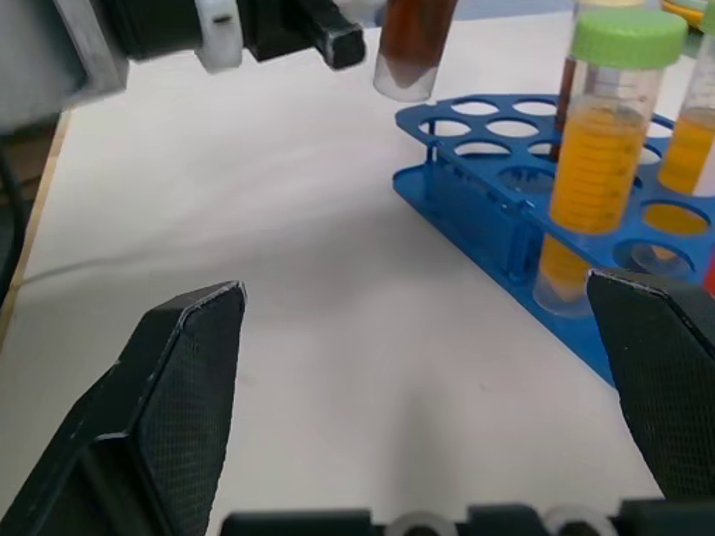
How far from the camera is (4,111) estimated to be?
143mm

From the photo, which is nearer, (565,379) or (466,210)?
(565,379)

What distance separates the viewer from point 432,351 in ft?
0.72

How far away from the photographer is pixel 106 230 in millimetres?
310

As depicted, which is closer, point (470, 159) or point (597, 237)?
point (597, 237)

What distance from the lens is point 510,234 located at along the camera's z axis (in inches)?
9.28

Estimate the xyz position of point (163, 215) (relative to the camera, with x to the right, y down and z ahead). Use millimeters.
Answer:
(-109, -29, 317)

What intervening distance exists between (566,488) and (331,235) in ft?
0.56

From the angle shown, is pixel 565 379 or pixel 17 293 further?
pixel 17 293

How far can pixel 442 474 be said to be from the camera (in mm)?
174

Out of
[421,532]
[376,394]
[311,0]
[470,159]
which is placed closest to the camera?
[421,532]

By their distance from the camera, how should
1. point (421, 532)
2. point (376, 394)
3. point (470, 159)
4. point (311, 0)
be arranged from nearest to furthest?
point (421, 532)
point (311, 0)
point (376, 394)
point (470, 159)

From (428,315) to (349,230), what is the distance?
7.8 cm

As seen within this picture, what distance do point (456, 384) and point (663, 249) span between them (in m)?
0.09

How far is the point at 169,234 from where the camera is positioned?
11.86 inches

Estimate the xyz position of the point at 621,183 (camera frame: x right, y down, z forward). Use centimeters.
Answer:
(9.7, -3.1, 20.4)

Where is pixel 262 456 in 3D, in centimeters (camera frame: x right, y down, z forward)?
(-3.2, 6.3, 18.3)

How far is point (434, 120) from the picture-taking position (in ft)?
1.01

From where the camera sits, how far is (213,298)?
8.9 centimetres

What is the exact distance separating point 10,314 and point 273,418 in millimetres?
149

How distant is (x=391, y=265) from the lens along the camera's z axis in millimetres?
269

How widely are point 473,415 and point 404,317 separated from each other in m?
0.06

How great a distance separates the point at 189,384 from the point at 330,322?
0.531 feet
